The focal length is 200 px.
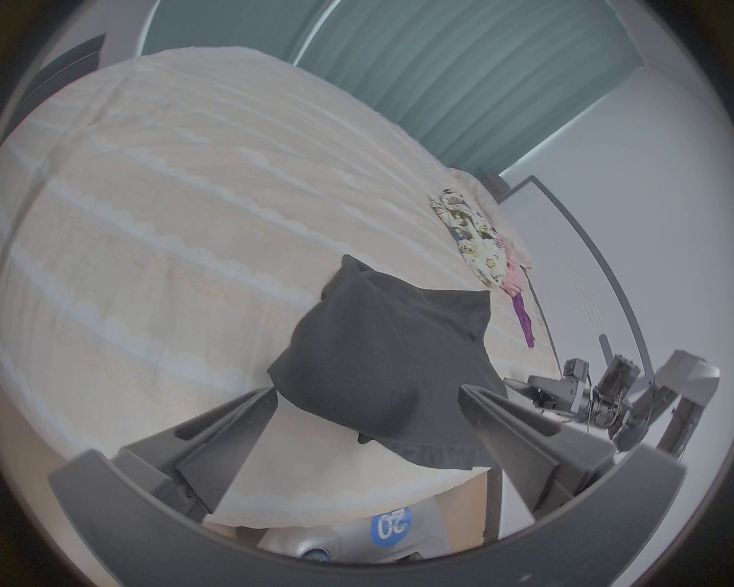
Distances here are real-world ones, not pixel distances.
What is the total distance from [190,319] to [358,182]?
1.017ft

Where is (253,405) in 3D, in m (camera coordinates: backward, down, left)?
(-0.070, 0.048, 0.048)

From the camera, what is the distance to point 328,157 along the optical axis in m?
0.299

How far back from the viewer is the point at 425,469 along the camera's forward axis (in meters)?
0.151

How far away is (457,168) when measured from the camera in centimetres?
146.8

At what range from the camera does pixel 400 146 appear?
25.86 inches

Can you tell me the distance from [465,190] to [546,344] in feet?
3.088

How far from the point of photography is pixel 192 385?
0.088 meters

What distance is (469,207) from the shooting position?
0.536 m

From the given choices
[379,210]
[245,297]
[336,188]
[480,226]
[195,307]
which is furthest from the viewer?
[480,226]

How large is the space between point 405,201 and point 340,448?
16.31 inches

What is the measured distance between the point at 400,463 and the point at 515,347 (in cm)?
45.1

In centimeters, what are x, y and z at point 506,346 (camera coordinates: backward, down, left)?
(-38.8, 12.2, -32.2)

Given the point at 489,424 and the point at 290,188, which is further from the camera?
the point at 290,188

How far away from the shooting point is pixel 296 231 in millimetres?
193

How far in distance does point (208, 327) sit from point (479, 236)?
570 millimetres

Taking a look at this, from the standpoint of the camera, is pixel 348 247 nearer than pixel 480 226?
Yes

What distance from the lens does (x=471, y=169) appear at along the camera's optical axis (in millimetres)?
1463

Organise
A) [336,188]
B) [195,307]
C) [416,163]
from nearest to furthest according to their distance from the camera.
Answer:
[195,307] → [336,188] → [416,163]

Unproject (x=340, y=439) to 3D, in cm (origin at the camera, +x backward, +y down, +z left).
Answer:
(-12.6, 10.8, 1.9)

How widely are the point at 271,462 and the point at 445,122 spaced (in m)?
1.832

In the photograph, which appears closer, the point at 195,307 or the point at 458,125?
the point at 195,307

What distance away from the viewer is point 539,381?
0.654 ft
